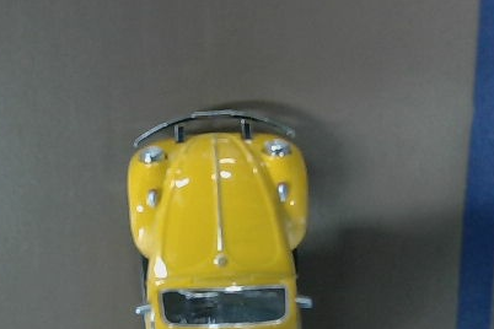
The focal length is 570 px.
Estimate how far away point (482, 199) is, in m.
0.167
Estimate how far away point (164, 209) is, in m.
0.143
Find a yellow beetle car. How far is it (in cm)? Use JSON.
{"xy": [218, 195], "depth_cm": 14.0}
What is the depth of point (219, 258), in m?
0.137
